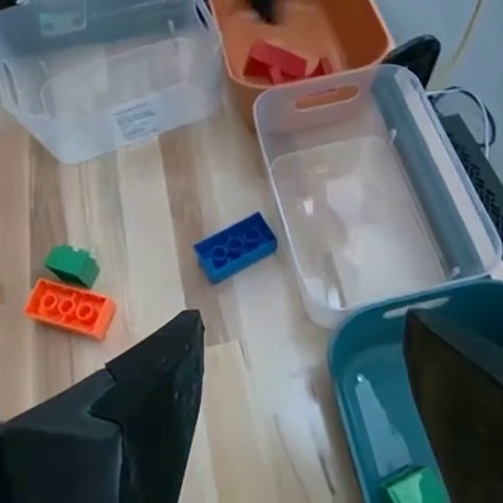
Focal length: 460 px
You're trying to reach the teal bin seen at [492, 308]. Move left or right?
right
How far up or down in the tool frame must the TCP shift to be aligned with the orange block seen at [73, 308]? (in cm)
11.5 centimeters down
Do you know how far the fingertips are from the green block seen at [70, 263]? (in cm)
31.2 centimeters
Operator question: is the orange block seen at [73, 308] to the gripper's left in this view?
yes
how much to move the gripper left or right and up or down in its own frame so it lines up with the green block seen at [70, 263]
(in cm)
16.5 centimeters left, 8.3 centimeters down
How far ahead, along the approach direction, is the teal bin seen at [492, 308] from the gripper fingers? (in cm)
18.9 centimeters
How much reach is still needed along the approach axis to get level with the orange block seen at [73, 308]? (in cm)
23.3 centimeters
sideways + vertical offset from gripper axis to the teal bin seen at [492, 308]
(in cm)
15.5 centimeters right, 9.2 centimeters down
